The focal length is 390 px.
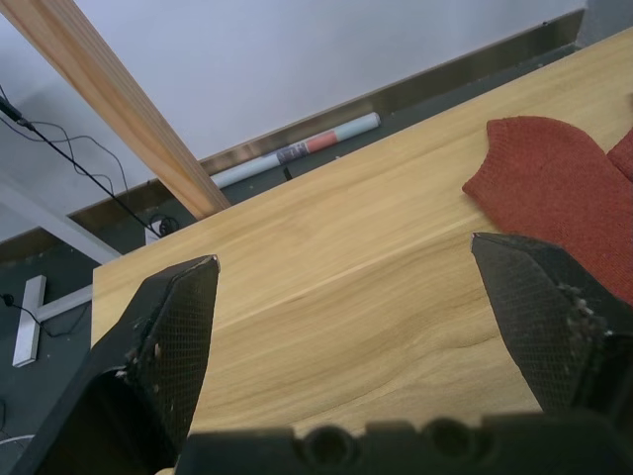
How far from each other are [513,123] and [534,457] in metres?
0.305

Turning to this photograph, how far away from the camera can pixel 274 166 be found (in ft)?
4.050

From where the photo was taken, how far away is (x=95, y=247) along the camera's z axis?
102.4 cm

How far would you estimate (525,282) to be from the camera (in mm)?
80

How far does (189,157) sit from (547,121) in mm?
273

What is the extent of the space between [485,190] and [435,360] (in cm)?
12.8

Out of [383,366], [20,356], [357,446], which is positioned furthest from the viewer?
[20,356]

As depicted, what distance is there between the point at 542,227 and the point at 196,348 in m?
0.249

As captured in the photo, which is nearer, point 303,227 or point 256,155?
point 303,227

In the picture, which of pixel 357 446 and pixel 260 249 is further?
pixel 260 249

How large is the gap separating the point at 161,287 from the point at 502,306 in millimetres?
77

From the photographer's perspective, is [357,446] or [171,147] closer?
[357,446]

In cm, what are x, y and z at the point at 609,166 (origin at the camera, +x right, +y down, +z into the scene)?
(20.1, -4.8, 26.8)

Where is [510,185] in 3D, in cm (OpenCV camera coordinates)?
(13.9, -3.7, 28.3)

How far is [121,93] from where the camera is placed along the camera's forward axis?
22.4cm

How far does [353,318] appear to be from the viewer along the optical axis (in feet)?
0.885

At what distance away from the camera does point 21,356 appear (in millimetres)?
1098

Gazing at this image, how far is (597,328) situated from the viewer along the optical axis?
62mm

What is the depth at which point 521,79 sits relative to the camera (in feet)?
1.101

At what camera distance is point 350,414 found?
0.239 m

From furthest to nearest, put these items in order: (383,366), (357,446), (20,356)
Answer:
1. (20,356)
2. (383,366)
3. (357,446)

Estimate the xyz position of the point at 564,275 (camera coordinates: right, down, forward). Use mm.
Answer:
(45, 7, 72)

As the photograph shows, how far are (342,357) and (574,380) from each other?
200mm
